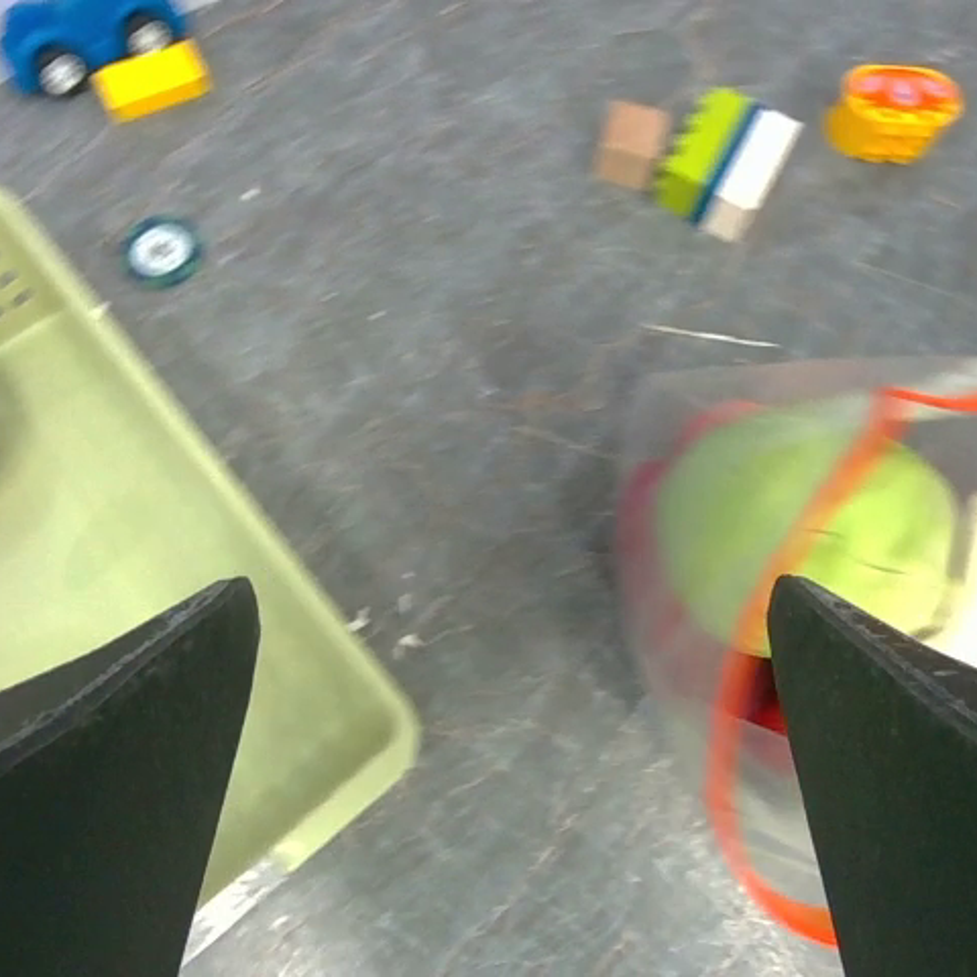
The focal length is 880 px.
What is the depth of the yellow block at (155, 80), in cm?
45.6
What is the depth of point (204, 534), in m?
0.401
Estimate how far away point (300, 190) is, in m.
0.462
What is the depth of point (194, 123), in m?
0.468
